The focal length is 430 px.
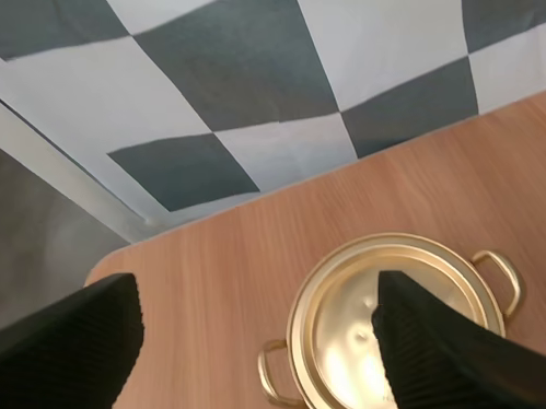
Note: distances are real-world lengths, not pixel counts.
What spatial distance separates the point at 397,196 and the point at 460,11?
20.7cm

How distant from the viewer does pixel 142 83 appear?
45.7 cm

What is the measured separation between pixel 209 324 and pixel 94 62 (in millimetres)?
302

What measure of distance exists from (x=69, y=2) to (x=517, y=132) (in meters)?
0.48

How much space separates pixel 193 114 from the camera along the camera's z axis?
1.616 feet

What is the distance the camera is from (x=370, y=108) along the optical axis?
48.0 centimetres

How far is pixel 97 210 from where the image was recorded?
616 mm

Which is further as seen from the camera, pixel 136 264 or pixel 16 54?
pixel 136 264

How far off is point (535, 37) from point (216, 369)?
496 mm

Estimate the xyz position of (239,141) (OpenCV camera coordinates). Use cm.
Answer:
(-4.1, -7.8, 52.6)

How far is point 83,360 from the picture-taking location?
9.6cm

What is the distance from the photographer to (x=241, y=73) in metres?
0.45

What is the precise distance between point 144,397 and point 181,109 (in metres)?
0.31

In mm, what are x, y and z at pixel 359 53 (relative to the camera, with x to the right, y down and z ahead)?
(91, -160, 435)

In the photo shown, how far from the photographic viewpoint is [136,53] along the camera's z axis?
0.43 meters

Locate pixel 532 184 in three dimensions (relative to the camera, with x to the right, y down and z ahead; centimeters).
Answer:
(27.3, -2.1, 42.7)

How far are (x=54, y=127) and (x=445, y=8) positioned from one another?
46.0cm

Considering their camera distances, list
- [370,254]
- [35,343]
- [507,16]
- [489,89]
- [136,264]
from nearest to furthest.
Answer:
1. [35,343]
2. [370,254]
3. [507,16]
4. [489,89]
5. [136,264]

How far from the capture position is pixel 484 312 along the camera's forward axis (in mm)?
321

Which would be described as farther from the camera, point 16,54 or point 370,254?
point 16,54

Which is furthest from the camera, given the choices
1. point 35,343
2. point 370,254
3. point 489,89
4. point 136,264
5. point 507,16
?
point 136,264

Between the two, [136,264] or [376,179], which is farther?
[136,264]

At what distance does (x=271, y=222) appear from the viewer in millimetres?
527
